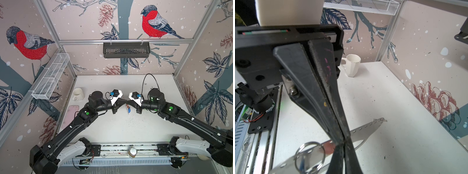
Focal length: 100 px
The spot at pixel column 401, row 158 is how far from the camera?

37.2 cm

Depth to the spot at pixel column 392, row 140, please.

40.7 cm

How far is the spot at pixel column 301, row 133 from me, looking through this camera?

35.6 cm

Distance from camera: which is greater, the spot at pixel column 328, row 29 or the spot at pixel column 241, row 42?

the spot at pixel column 328, row 29

The spot at pixel column 308, row 25 vs the spot at pixel column 306, row 85: how much deeper into the scene is the first?

2.5 cm

The spot at pixel column 301, row 133 to the spot at pixel column 306, row 85, how far?

36.6 cm

